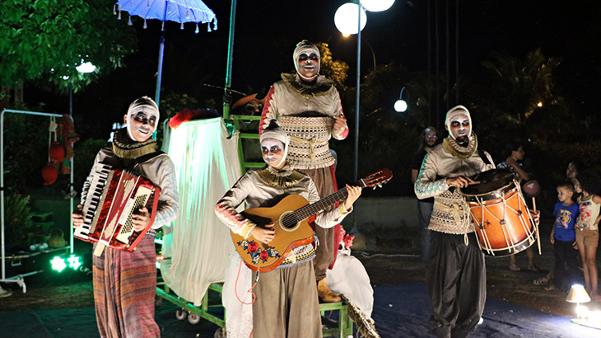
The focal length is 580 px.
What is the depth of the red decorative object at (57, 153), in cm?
871.1
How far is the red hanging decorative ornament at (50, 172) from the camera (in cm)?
877.3
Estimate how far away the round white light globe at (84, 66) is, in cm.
978.1
